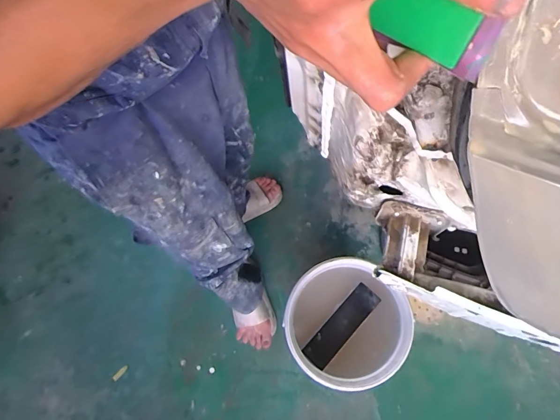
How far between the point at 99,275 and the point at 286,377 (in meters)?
0.67

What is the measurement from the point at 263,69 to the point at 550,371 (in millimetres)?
1377

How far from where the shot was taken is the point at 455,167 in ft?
1.39

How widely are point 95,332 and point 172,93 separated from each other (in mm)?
893

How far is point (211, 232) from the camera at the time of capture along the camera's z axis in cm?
64.8

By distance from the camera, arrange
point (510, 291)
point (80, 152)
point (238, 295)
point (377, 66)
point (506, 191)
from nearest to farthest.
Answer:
point (377, 66) < point (506, 191) < point (510, 291) < point (80, 152) < point (238, 295)

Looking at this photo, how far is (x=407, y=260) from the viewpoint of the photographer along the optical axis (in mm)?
661

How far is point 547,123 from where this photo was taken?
0.21 meters

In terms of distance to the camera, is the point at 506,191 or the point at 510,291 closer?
the point at 506,191

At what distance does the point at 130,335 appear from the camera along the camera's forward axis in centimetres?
115.5

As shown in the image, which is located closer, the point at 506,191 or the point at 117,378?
the point at 506,191

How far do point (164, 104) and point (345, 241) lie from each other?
83.1cm

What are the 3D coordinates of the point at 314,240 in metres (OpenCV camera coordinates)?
(0.116, 0.101, 1.186)

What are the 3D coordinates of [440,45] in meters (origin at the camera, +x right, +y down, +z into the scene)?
(0.084, -0.085, 0.179)

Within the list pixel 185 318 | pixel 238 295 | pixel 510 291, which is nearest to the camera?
pixel 510 291

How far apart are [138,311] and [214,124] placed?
2.671 feet

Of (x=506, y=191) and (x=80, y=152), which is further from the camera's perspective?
(x=80, y=152)

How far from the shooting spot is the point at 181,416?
1059 mm

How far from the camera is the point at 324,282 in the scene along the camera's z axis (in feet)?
3.04

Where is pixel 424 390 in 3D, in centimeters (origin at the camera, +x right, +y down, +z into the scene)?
(43.3, 53.9, 103.7)

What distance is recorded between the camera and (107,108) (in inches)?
15.62

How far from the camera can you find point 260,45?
1347 millimetres

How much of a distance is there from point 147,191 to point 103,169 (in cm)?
6.3
